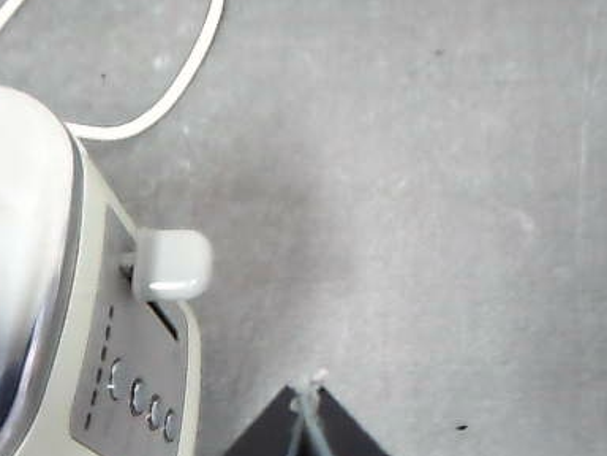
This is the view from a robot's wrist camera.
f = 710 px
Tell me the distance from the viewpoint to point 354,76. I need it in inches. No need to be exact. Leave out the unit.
19
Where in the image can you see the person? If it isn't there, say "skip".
skip
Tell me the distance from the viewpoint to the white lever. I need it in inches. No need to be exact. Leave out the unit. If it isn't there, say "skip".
10
